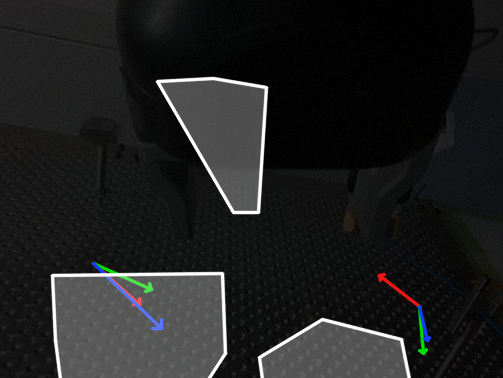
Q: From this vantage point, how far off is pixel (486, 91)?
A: 120.9 cm.
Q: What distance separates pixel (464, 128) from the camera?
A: 110.7 cm.
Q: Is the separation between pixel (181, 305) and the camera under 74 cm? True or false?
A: True.
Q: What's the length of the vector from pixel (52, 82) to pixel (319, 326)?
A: 98.0 cm.
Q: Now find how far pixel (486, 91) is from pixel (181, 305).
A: 102.4 cm.
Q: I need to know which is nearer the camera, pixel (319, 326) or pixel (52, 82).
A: Pixel (319, 326).
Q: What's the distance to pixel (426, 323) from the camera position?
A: 58.4 cm.
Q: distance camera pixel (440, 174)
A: 98.9 cm.
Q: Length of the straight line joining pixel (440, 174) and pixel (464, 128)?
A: 18.8 cm.
